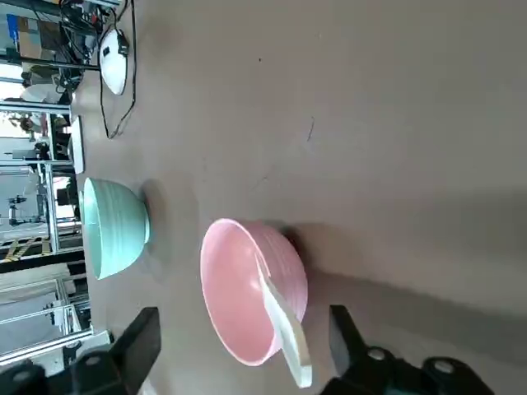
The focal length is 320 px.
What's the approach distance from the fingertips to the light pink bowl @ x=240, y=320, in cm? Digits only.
13.2
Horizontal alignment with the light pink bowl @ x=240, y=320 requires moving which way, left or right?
left
